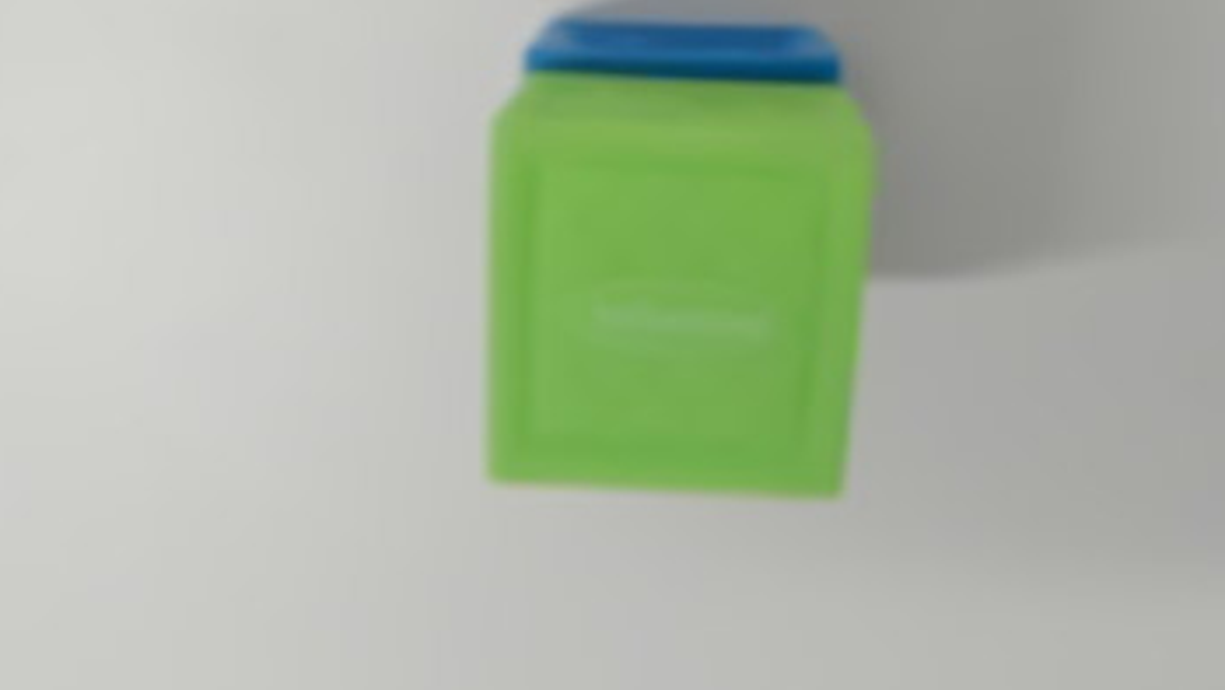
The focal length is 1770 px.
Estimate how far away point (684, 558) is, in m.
0.379
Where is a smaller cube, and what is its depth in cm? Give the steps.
Position in the image: (684, 166)
Edge pixels: (495, 251), (866, 262)
Apparent size = √((866 - 495)² + (262 - 251)²) = 371 px
Physical size ≈ 5.3 cm
Depth = focal length × physical size / apparent size = 1770 × 5.3 / 371 = 25.3 cm
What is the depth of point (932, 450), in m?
0.371
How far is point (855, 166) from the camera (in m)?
0.247
